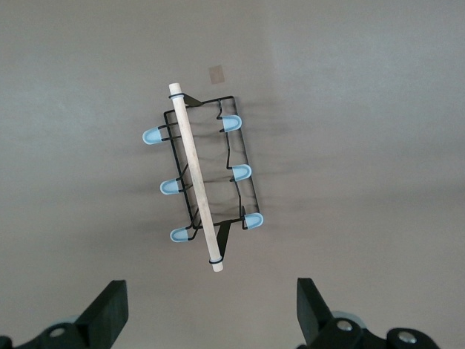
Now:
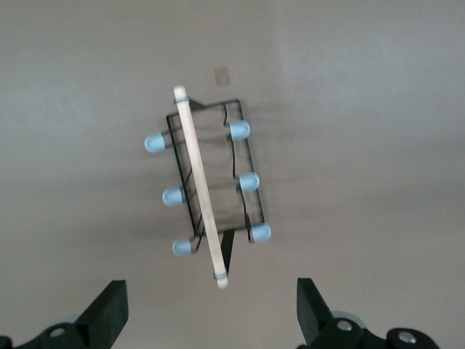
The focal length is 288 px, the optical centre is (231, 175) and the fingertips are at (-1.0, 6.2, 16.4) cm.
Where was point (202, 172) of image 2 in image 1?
[197, 163]
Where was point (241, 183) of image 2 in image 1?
[234, 174]
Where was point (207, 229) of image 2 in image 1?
[202, 216]
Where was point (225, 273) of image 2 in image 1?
[221, 259]
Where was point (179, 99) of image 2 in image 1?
[174, 93]
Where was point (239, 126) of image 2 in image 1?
[231, 119]
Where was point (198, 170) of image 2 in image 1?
[193, 161]
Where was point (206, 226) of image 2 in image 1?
[201, 213]
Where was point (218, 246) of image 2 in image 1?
[213, 233]
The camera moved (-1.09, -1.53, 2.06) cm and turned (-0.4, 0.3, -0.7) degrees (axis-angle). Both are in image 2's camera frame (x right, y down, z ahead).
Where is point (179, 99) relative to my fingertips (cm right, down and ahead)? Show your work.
Match in image 1: (174, 93)
Lens distortion: small
Without the rotation = (174, 93) rotated by (0.4, -0.3, 0.7) degrees = (173, 90)
Disparity in y = 90 - 99 = -9 px, too small to triangulate
Depth ≈ 32.3 cm
Right of the camera = (x - centre x) × depth / focal length = (179 - 231) × 32.3 / 288 = -5.8 cm
Down from the camera = (y - centre y) × depth / focal length = (99 - 175) × 32.3 / 288 = -8.5 cm
Offset = (right, down, depth) - fingertips = (-5.8, -8.5, 32.3) - (-1.0, 6.2, 16.4) = (-4.8, -14.7, 15.9) cm
If I closed now, would that point be between the fingertips? no
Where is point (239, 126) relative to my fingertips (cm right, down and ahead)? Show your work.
Match in image 1: (231, 119)
Lens distortion: small
Without the rotation = (231, 119) rotated by (0.4, -0.3, 0.7) degrees = (230, 117)
Disparity in x = 230 - 239 = -9 px, too small to triangulate
Depth ≈ 35.5 cm
Right of the camera = (x - centre x) × depth / focal length = (239 - 231) × 35.5 / 288 = 1.0 cm
Down from the camera = (y - centre y) × depth / focal length = (126 - 175) × 35.5 / 288 = -6.0 cm
Offset = (right, down, depth) - fingertips = (1.0, -6.0, 35.5) - (-1.0, 6.2, 16.4) = (2.0, -12.2, 19.1) cm
If I closed now, would that point be between the fingertips? no
